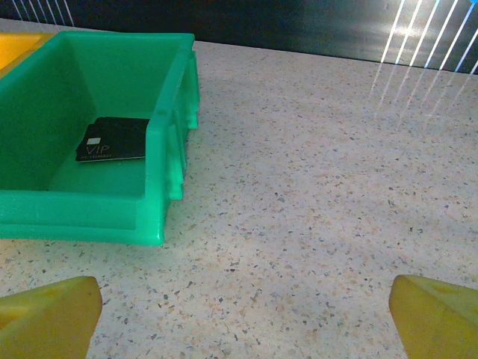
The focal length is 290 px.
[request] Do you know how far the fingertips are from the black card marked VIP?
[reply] Approximately 8.4in.
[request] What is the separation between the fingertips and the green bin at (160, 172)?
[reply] Approximately 3.6in.
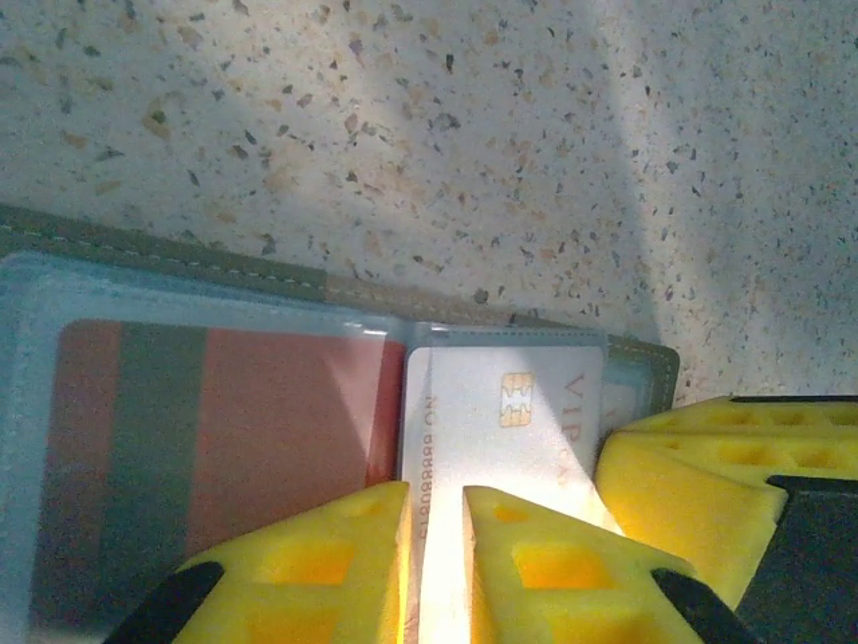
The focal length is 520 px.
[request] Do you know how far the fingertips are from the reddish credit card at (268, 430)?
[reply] Approximately 1.3in.
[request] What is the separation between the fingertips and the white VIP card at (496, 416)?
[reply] Approximately 0.9in.
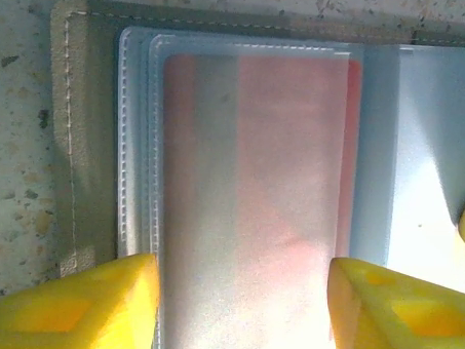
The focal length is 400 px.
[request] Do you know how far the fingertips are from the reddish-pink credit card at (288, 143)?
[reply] Approximately 1.4in.
